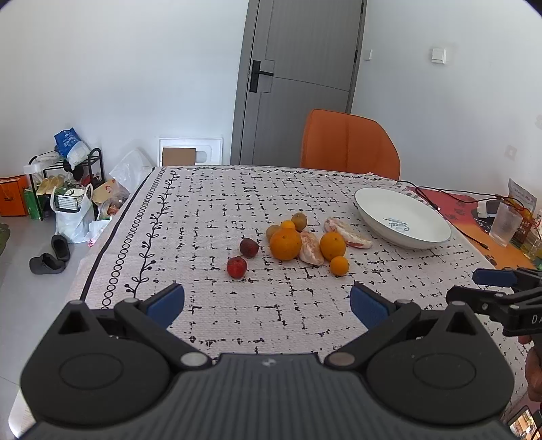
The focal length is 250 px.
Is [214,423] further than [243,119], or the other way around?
[243,119]

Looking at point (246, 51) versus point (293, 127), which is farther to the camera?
point (293, 127)

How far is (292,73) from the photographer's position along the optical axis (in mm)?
1552

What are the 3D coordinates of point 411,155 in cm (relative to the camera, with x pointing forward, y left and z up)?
(120.4, -79.4, 38.9)

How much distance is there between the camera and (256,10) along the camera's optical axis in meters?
1.251

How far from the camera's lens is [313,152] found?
83.9 centimetres

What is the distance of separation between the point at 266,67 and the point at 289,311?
1721 millimetres

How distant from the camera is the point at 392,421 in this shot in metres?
0.035

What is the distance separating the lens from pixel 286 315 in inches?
9.74

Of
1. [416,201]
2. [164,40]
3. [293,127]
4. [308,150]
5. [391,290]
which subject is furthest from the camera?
[293,127]

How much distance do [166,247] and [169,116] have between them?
5.159ft

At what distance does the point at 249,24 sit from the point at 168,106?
2.634ft

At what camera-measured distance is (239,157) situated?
180.7 centimetres

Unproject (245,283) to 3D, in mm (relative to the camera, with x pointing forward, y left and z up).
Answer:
(281, 26, -66)

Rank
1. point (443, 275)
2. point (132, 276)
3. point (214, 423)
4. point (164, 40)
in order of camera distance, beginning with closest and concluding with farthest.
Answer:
1. point (214, 423)
2. point (132, 276)
3. point (443, 275)
4. point (164, 40)

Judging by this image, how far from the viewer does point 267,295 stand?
27.0 centimetres

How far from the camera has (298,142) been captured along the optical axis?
1.838 m

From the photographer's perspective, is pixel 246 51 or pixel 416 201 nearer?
pixel 416 201

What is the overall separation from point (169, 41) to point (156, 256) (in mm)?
1689

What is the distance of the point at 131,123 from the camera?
4.930 feet

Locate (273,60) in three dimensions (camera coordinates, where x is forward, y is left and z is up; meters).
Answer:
(1.481, -0.029, 1.146)

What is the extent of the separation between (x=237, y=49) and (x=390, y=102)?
106.8 centimetres

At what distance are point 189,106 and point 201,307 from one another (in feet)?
5.462
